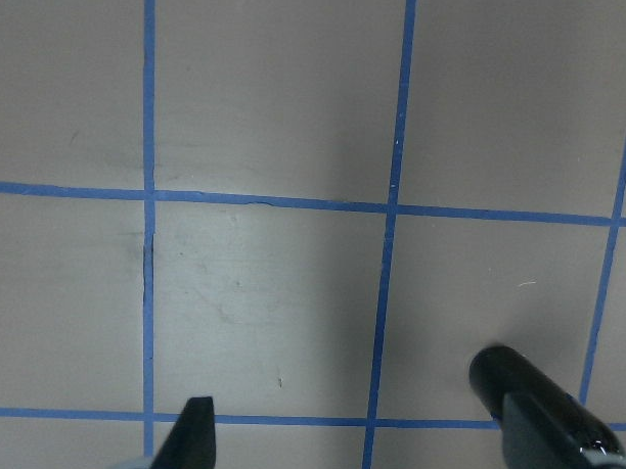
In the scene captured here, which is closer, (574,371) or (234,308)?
(234,308)

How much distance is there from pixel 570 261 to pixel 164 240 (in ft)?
1.389

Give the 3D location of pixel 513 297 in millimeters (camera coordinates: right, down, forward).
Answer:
(215, 68, 504)

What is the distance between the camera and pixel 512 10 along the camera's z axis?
0.449 m

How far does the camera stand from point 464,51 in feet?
1.489

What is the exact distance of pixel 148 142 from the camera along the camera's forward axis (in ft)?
1.490

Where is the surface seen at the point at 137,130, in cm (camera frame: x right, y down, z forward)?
(-16.6, -9.9, 45.2)

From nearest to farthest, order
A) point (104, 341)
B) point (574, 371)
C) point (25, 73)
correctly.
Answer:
point (25, 73), point (104, 341), point (574, 371)

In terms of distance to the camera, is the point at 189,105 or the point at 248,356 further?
the point at 248,356

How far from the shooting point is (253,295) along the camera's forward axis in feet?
1.601

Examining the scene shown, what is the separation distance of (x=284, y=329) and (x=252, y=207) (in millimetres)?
132

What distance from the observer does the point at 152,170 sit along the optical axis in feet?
1.507

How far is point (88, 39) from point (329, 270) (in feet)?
1.031

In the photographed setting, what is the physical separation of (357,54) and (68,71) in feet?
0.883

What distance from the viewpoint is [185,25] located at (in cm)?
43.6

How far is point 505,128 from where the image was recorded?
46.9 centimetres

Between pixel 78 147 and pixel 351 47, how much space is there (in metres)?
0.276

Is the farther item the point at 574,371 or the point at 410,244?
the point at 574,371

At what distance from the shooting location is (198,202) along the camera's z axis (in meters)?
0.467

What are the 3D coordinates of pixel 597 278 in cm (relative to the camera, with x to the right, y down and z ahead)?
(30.7, 4.8, 50.5)

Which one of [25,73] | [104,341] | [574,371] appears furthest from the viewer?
[574,371]

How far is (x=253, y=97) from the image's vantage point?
45.1 centimetres

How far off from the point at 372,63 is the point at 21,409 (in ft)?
1.650
